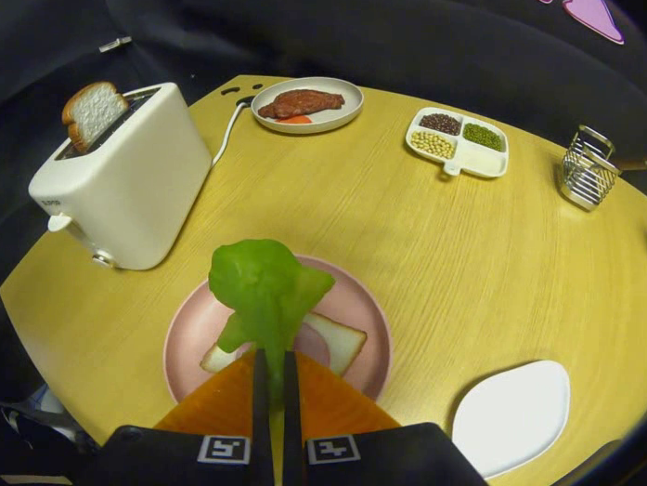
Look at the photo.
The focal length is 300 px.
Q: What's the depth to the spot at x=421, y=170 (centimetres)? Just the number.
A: 40.2
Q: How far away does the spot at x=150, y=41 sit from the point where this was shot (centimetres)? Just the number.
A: 60.2
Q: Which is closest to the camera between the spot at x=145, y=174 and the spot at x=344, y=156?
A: spot at x=145, y=174
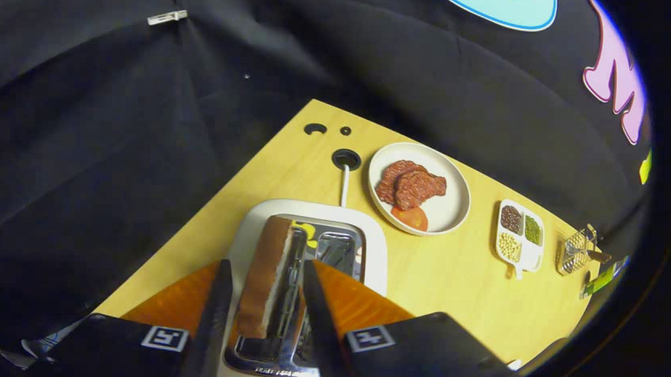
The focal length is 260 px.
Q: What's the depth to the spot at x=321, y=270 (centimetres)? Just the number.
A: 13.3
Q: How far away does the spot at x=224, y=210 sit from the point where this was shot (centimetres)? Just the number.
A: 37.7
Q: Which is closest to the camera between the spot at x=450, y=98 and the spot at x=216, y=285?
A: spot at x=216, y=285
